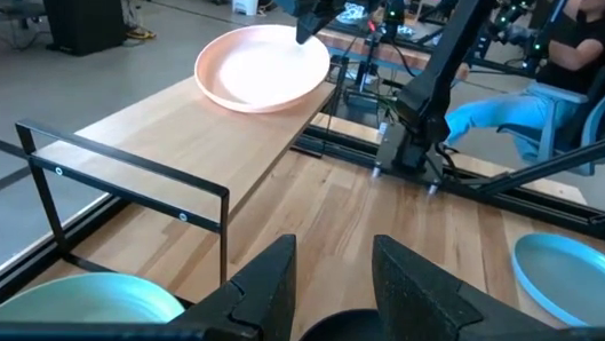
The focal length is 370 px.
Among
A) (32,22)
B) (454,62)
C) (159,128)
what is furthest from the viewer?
(32,22)

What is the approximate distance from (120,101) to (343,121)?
2.420m

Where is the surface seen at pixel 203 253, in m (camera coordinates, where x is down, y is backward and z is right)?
(0.106, -0.467, -0.127)

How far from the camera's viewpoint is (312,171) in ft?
2.229

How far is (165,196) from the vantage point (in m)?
0.320

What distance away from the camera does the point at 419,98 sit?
2.050ft

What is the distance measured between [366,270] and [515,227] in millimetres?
315

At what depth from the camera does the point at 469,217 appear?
0.626 meters

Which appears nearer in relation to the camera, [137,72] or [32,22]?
[137,72]

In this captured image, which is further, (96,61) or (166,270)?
(96,61)

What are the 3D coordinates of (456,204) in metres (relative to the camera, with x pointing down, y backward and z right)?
(0.061, -0.656, 0.276)

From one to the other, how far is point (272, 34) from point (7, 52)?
3.742 meters

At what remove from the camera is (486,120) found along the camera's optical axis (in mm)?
2046

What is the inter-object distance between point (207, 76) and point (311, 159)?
0.856 ft

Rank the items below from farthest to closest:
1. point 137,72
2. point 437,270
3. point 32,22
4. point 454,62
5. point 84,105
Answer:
point 32,22 → point 137,72 → point 84,105 → point 454,62 → point 437,270

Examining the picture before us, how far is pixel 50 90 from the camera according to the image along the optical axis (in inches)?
108.22

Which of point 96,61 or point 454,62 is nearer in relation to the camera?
point 454,62

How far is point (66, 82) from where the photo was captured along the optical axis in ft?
9.525

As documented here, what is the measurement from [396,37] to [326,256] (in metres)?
1.461

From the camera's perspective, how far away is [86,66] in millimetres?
3223

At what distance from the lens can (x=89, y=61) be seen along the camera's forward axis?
10.941 ft

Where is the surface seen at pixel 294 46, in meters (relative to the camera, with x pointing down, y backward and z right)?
(-0.191, -0.580, -0.012)

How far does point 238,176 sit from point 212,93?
179mm
